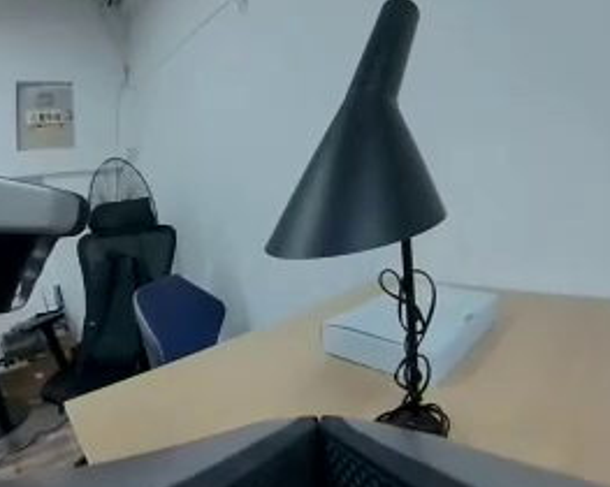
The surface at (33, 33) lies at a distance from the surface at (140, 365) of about 273 cm.
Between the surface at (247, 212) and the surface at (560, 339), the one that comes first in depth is the surface at (560, 339).
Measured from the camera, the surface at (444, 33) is 92 cm away.
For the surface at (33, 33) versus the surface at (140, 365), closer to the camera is the surface at (140, 365).
